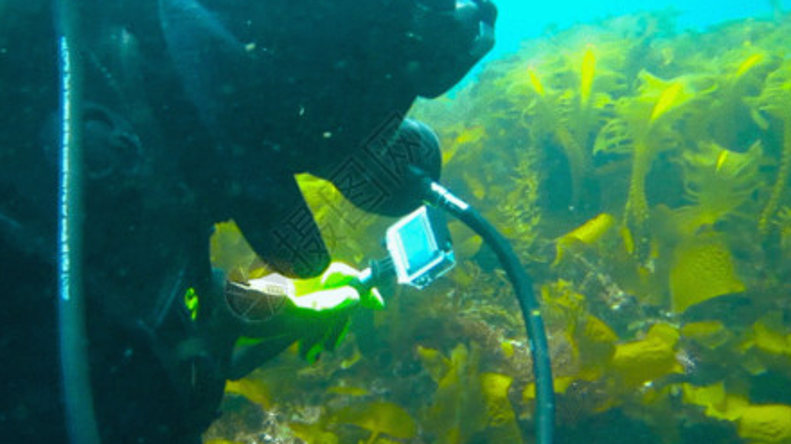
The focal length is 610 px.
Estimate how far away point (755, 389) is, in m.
0.844
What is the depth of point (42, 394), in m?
0.366
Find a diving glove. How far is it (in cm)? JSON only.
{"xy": [302, 308], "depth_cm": 73.1}
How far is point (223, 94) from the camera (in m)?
0.428
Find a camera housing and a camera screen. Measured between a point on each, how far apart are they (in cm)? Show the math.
Camera housing: at (419, 247), depth ≈ 58.3 cm
Camera screen: at (417, 245), depth ≈ 58.5 cm
Difference in the image plane ≈ 0.2 cm
Depth difference = 58.5 − 58.3 = 0.2 cm
Straight-line distance = √(difference in the image plane² + depth difference²) = √(0.2² + 0.2²) = 0.3 cm
